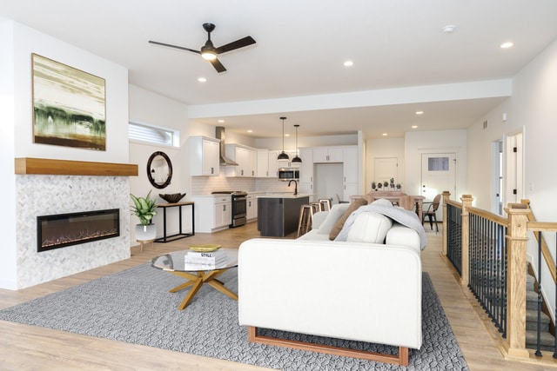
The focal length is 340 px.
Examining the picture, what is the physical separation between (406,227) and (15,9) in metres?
4.26

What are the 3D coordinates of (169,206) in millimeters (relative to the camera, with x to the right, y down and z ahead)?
(-2051, 392, 6375)

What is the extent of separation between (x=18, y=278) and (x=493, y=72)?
694 cm

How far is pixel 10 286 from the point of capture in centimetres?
370

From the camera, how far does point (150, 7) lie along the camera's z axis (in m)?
3.34

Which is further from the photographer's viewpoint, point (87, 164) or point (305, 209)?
point (305, 209)

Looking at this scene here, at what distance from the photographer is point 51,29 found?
3.87 metres

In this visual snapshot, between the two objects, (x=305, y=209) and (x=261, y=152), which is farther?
(x=261, y=152)

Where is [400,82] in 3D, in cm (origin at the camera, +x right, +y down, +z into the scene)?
(209, -176, 582)

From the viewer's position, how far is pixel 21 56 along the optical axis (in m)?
3.75

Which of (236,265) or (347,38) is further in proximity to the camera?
(347,38)

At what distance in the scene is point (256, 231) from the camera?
313 inches

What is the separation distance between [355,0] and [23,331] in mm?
3978

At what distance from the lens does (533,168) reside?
4.72m

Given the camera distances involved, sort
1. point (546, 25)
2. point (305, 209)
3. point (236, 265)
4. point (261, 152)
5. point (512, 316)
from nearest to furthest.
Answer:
point (512, 316) < point (236, 265) < point (546, 25) < point (305, 209) < point (261, 152)

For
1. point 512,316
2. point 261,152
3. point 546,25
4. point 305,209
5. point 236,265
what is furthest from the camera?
point 261,152

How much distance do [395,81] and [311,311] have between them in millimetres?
4709

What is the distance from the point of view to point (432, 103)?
621 centimetres

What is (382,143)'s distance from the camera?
1062 centimetres

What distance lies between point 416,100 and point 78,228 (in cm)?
572

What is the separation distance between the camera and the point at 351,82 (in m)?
5.79

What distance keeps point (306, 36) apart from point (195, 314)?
10.6 feet

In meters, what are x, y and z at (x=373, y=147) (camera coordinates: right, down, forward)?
(3.00, -1.21, 10.70)
